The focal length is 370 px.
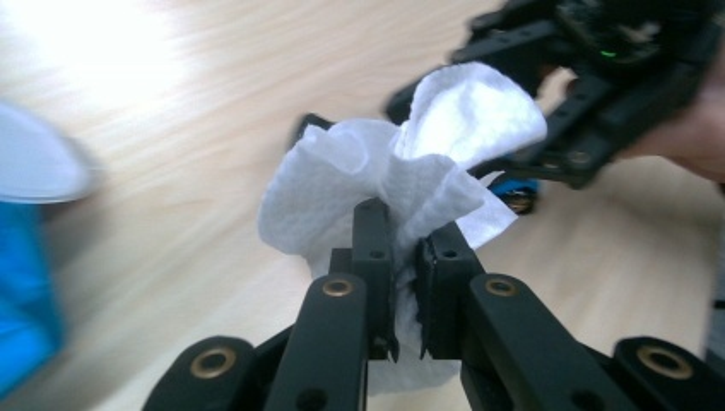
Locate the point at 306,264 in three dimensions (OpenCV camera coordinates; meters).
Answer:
(-0.027, 0.028, 0.180)

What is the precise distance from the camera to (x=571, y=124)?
6.03 inches

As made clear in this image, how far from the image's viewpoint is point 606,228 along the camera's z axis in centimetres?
23.4

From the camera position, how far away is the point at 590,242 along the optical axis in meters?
0.22

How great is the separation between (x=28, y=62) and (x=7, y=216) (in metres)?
0.15

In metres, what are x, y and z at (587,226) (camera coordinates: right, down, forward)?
(0.140, 0.013, 0.231)

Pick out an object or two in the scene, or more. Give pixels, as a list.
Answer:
- wipe (402,184)

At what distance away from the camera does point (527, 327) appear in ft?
0.17

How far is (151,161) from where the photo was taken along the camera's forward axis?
0.20m

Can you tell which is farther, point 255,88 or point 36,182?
point 255,88

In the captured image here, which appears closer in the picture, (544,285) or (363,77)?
(544,285)

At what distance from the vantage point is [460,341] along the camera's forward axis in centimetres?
7.2

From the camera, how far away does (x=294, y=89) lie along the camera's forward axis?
25.2 cm

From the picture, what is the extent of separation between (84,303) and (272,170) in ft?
0.34

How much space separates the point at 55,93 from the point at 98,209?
3.54 inches

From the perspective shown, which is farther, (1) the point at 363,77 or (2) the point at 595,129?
(1) the point at 363,77

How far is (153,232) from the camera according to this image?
0.570ft

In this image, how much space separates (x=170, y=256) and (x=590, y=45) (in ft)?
0.68
